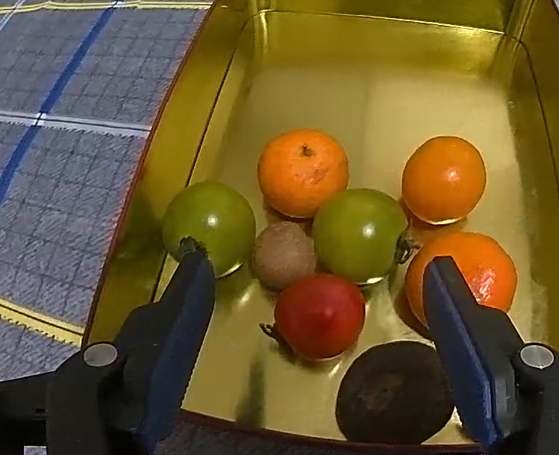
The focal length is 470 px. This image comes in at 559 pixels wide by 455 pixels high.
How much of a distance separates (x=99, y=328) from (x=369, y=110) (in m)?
0.163

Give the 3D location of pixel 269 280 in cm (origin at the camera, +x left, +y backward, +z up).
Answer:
(0.4, -17.4, -2.0)

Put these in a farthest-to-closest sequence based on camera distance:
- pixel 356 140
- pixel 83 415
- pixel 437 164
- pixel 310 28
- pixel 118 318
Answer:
pixel 310 28 > pixel 356 140 > pixel 437 164 > pixel 118 318 > pixel 83 415

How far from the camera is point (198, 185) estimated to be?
0.173 meters

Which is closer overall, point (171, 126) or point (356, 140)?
point (171, 126)

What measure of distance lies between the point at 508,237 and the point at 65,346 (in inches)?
7.77

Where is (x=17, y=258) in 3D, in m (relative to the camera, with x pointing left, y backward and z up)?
(0.127, -0.202, -0.020)

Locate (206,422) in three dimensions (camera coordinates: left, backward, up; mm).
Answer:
(20, -120, -54)

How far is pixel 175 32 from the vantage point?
270mm

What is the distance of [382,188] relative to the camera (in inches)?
8.09

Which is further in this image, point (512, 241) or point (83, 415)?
point (512, 241)

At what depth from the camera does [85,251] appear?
202mm

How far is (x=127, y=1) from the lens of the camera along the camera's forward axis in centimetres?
29.1

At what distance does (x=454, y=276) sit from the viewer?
0.105 metres

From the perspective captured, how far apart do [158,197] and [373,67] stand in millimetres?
139

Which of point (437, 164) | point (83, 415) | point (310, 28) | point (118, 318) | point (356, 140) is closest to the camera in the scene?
point (83, 415)

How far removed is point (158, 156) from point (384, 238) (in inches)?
3.51

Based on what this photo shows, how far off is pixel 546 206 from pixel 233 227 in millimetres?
142

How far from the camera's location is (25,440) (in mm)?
72

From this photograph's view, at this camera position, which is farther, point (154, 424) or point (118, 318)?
point (118, 318)

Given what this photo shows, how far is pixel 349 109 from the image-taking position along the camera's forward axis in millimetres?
228

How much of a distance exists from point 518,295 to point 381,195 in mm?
75

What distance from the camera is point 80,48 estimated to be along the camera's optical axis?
0.271 metres
